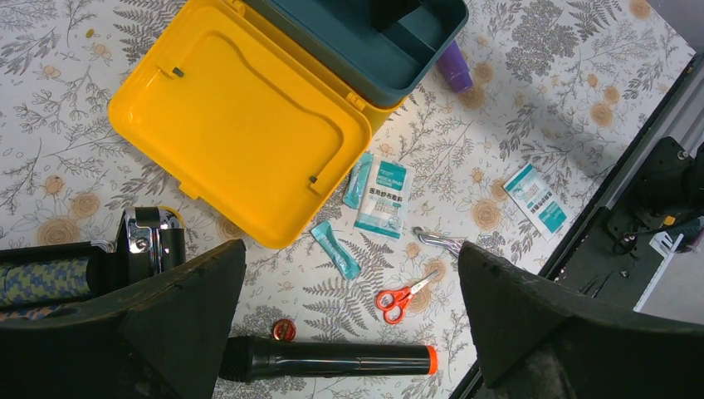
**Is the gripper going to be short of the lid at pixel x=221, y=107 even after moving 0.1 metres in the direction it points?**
Yes

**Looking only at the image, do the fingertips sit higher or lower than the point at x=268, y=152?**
Lower

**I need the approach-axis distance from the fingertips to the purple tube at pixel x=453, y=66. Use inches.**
14.4

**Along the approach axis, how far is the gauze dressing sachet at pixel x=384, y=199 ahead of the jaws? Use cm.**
21.5

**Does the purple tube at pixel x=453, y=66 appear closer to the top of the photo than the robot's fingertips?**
Yes

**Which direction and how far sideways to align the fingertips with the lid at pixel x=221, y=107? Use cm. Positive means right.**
-13.1

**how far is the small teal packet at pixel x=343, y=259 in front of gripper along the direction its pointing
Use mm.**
145

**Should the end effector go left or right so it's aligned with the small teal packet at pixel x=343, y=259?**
left

